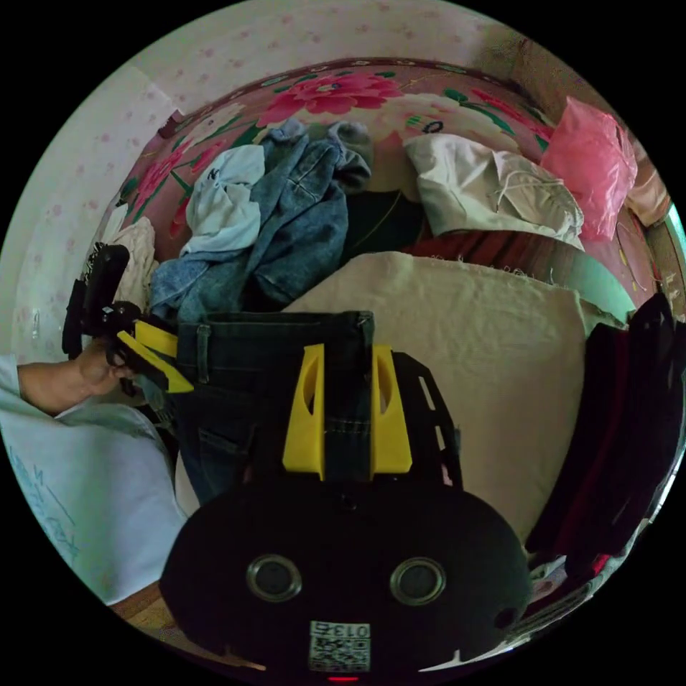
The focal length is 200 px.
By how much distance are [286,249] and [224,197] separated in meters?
0.18

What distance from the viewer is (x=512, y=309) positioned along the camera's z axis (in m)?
0.20

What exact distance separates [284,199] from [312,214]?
2.44 inches

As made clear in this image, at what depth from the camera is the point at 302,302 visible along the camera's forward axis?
0.23m

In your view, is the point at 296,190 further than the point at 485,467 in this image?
Yes

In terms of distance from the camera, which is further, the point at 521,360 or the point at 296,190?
the point at 296,190

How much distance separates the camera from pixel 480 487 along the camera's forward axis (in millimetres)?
190

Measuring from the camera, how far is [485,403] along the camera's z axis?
200 millimetres

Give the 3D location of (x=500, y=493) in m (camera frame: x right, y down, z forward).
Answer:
(0.226, 0.212, 0.182)

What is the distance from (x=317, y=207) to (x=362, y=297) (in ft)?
0.55

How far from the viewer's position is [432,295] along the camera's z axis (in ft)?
0.72

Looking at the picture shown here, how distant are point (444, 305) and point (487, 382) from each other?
10.7 cm

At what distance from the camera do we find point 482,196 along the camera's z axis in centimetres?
26.6

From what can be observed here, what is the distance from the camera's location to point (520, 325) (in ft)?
0.64

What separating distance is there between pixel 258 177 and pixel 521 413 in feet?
1.80

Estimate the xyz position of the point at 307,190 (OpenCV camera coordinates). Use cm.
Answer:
(-5.8, -25.1, 27.5)

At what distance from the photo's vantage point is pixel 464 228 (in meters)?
0.22

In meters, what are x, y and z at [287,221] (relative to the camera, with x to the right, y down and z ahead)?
(-0.081, -0.178, 0.259)

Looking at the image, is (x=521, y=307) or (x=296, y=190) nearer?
(x=521, y=307)

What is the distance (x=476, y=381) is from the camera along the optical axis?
204mm

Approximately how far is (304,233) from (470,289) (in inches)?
8.95
